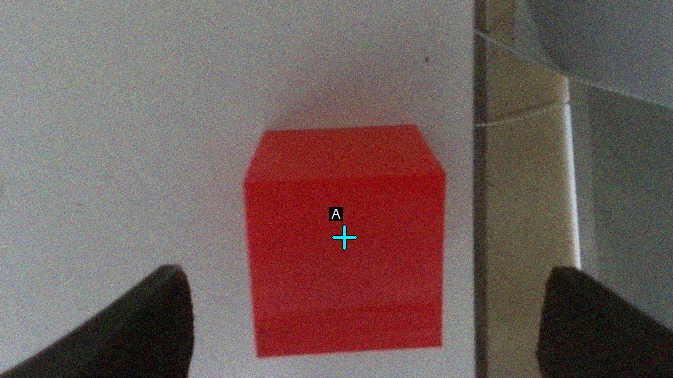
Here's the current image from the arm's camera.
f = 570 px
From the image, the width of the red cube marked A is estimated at 5 cm.
